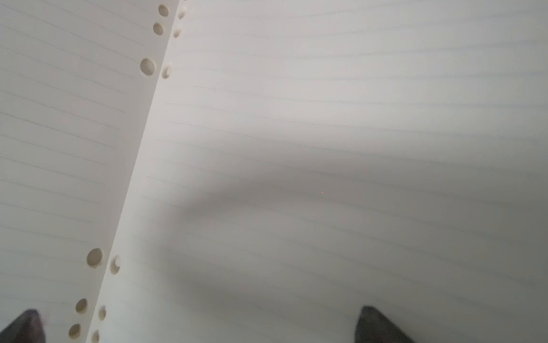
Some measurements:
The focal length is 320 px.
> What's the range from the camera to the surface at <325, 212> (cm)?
11.9cm
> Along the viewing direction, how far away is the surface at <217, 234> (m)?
0.135m
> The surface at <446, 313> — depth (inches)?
3.9in
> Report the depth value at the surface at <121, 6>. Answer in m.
0.147m
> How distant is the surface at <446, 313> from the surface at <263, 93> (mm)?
87mm
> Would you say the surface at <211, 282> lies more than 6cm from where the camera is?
yep
